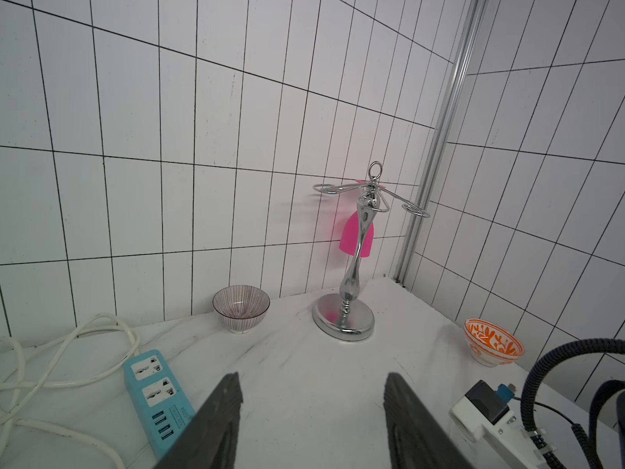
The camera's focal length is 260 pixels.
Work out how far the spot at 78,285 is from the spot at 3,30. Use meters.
They're about 0.333 m apart.
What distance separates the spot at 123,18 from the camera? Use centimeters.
36.2 cm, roughly.
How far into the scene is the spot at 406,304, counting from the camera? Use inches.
Roughly 29.0 in.
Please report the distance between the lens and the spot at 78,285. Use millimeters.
I'd estimate 431 mm.
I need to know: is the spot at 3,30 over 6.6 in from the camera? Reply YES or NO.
YES
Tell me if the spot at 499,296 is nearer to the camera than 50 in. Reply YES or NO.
YES
